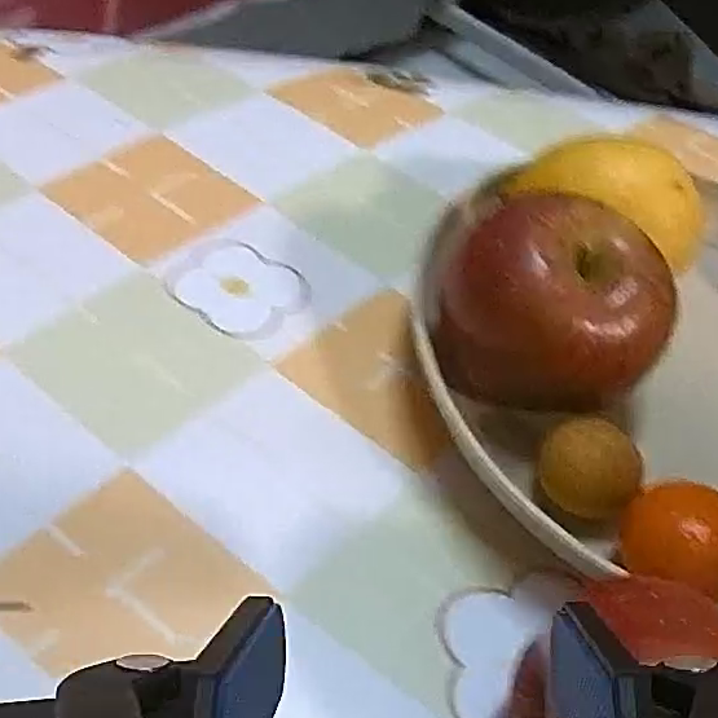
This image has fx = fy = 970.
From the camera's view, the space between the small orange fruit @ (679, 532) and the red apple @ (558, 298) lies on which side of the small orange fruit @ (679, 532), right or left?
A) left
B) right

A) left

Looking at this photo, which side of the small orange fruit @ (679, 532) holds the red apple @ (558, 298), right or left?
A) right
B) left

B) left

